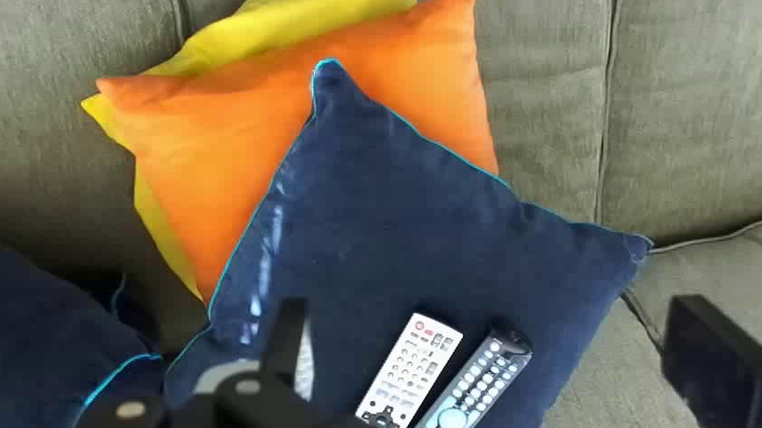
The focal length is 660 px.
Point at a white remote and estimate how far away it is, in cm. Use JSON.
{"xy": [427, 341], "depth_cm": 60.1}
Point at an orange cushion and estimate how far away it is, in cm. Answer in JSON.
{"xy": [211, 124], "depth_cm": 66.1}
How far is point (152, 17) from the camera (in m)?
0.744
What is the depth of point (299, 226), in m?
0.596
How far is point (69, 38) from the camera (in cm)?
72.8
